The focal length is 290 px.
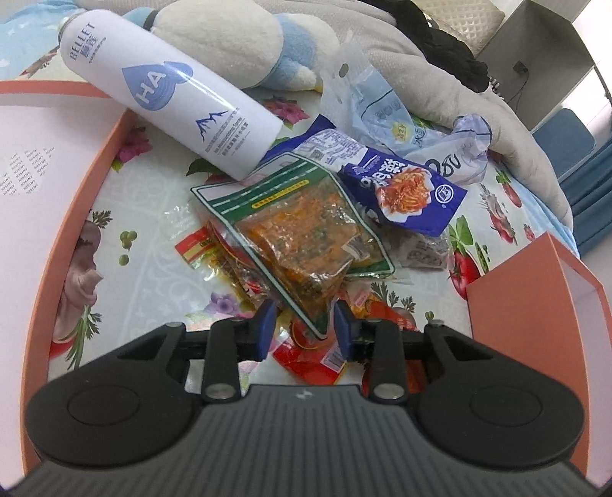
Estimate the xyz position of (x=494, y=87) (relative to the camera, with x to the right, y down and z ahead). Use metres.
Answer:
(1.295, -1.041, 1.440)

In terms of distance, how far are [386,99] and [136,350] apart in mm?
373

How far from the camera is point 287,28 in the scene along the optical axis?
9.19 inches

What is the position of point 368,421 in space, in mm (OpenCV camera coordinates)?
(13, 38, 50)

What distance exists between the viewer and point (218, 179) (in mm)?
217

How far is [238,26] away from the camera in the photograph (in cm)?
18.8

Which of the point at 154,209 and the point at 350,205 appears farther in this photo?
the point at 350,205

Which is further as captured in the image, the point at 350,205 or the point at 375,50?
the point at 375,50

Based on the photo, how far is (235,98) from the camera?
0.18 m

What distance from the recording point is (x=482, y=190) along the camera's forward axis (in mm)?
423

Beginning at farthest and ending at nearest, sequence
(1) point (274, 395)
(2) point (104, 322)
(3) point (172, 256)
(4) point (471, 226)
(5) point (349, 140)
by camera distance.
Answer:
1. (4) point (471, 226)
2. (5) point (349, 140)
3. (3) point (172, 256)
4. (2) point (104, 322)
5. (1) point (274, 395)

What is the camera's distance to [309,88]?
27.1cm

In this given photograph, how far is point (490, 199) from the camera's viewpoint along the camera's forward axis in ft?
1.39

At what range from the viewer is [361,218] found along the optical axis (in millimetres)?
210

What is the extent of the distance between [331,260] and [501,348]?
19.0cm

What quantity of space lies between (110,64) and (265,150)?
5.36 inches

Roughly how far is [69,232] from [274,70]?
22.8 centimetres

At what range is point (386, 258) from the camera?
20.8 centimetres

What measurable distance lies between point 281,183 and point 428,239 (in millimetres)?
137

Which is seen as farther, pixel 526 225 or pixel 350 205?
pixel 526 225

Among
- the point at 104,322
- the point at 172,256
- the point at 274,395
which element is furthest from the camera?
the point at 172,256

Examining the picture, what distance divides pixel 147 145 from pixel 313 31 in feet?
0.68

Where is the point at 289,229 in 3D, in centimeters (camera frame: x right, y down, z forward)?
(-1.1, -0.6, 18.1)
